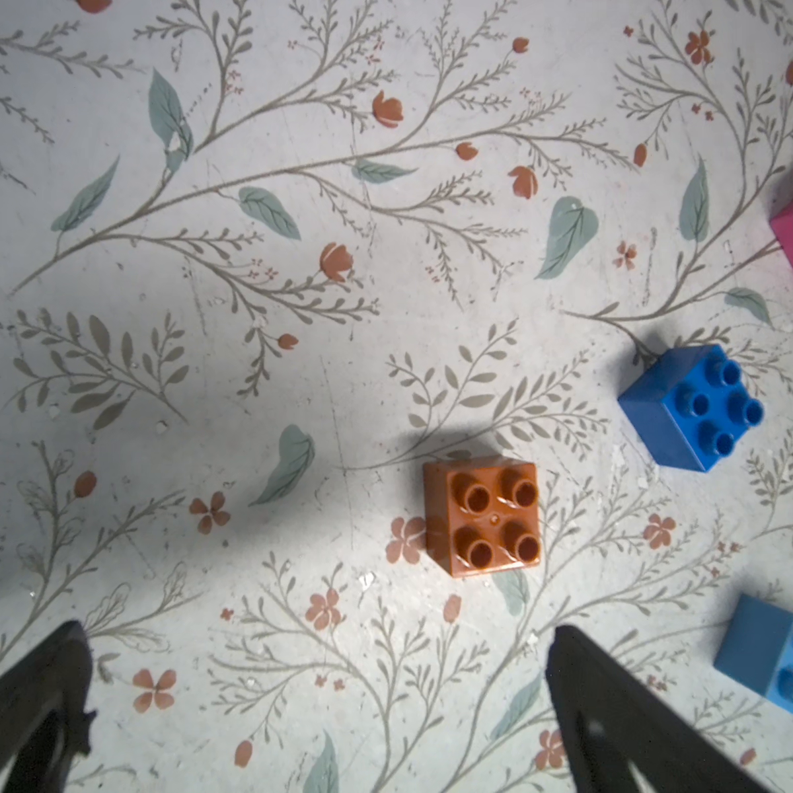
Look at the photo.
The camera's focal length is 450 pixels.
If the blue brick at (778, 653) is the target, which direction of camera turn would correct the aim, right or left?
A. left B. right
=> B
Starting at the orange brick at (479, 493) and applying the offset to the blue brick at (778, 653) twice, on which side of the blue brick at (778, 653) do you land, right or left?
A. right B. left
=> A
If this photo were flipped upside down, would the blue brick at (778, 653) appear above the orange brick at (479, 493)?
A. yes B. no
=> A
